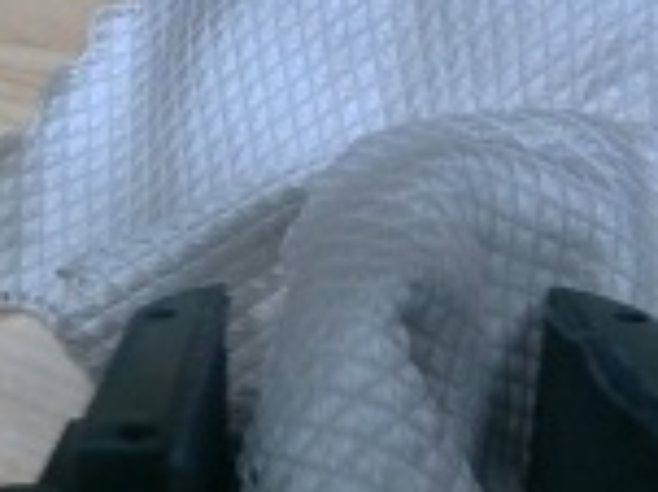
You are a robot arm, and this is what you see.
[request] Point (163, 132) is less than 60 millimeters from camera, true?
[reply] no
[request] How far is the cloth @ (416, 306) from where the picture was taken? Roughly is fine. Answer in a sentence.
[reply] It's 89 millimeters away.
